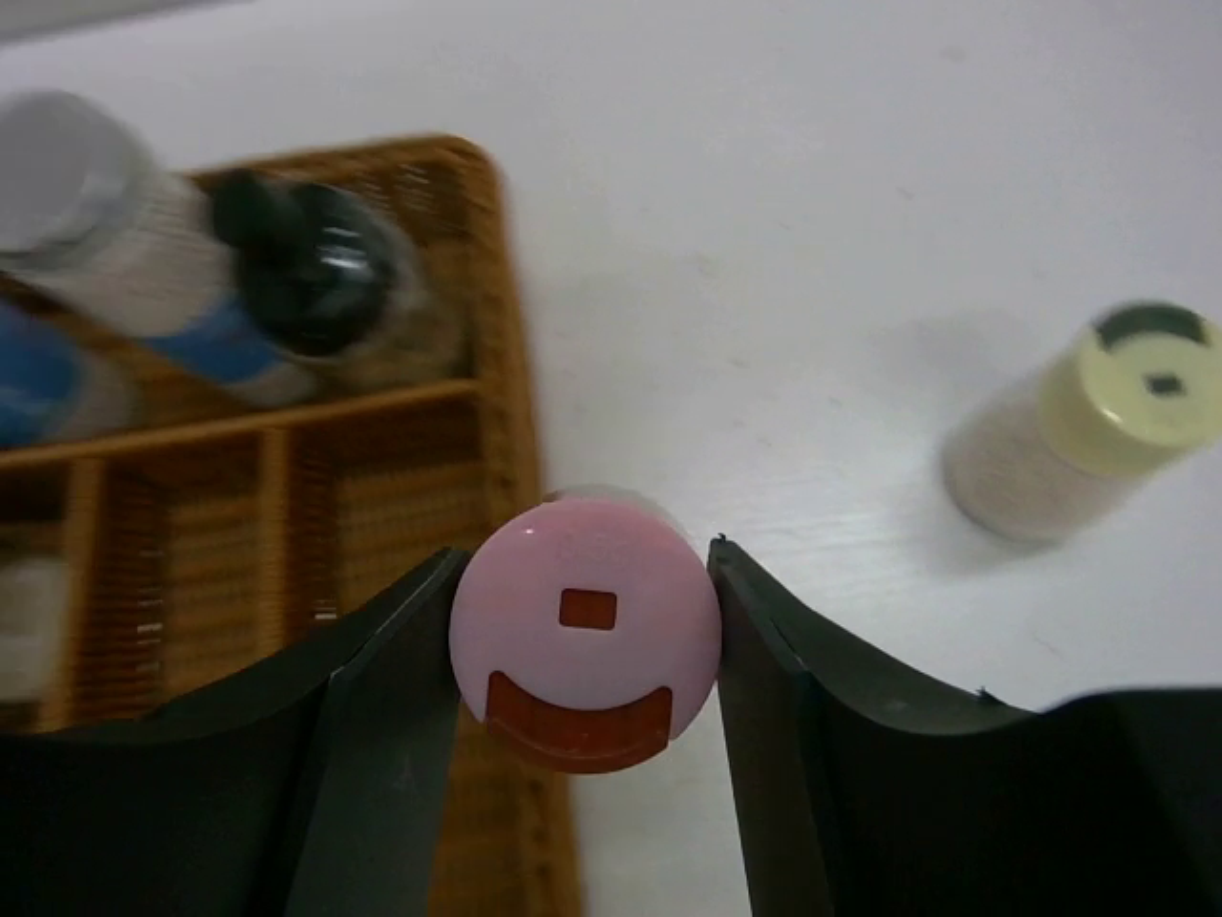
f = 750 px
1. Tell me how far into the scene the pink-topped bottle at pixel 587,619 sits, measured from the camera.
about 0.123 metres
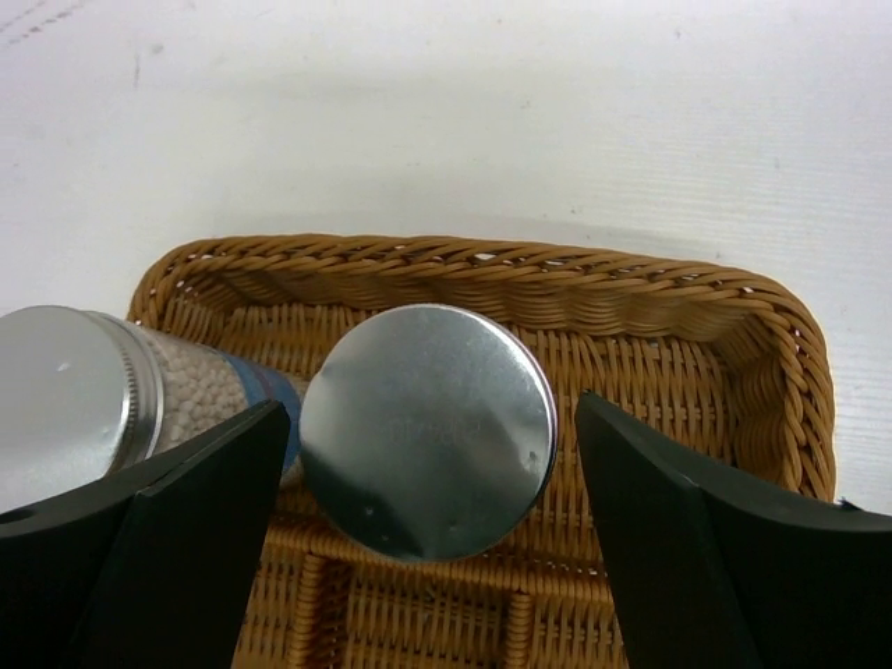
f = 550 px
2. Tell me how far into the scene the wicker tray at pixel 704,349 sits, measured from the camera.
about 0.251 metres
